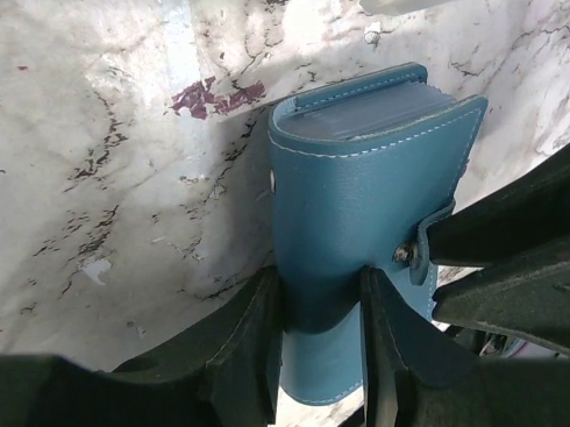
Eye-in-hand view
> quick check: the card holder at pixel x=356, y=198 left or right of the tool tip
right
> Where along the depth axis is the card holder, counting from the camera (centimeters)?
11.8 cm
